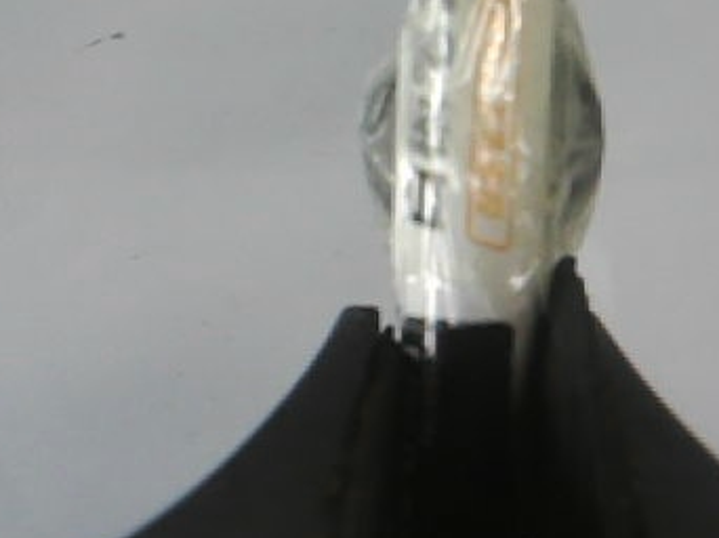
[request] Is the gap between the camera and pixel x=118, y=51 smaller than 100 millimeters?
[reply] No.
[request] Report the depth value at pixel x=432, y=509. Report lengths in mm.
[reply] Approximately 112 millimeters.
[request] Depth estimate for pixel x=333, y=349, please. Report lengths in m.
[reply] Approximately 0.112 meters.
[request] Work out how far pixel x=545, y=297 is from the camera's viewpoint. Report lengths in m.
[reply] Approximately 0.113 meters.
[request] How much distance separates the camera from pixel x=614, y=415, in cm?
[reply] Approximately 9.3 centimeters.
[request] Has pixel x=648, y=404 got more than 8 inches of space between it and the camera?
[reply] No.
